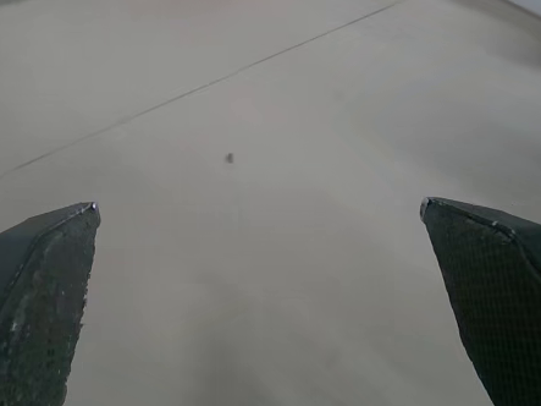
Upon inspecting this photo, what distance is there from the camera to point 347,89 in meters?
0.285

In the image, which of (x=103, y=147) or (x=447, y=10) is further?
(x=447, y=10)

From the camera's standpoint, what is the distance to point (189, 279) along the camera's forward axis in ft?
0.591

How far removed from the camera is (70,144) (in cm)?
24.2

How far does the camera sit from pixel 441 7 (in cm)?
37.6

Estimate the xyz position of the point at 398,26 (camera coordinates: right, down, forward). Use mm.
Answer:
(92, -128, 349)

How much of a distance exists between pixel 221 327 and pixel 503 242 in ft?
0.363

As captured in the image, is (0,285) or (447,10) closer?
(0,285)

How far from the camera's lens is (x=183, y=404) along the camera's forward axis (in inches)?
5.72

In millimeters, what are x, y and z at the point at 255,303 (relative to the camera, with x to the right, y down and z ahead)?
(-5, 36, 173)

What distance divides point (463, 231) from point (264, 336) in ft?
0.305

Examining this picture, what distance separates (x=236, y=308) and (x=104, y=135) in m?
0.130

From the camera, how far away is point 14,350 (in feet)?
0.196

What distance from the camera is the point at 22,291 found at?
0.063 metres

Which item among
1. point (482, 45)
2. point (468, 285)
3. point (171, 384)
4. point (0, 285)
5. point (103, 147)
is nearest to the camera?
point (0, 285)

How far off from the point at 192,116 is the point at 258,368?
15.0 centimetres

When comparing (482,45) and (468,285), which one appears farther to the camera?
(482,45)

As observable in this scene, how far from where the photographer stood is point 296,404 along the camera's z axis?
148 mm

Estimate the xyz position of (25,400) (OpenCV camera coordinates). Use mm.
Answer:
(-33, 26, 62)

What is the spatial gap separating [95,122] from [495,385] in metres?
0.232

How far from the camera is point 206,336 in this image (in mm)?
163

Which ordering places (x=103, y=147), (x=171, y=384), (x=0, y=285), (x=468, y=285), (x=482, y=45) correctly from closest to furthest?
1. (x=0, y=285)
2. (x=468, y=285)
3. (x=171, y=384)
4. (x=103, y=147)
5. (x=482, y=45)
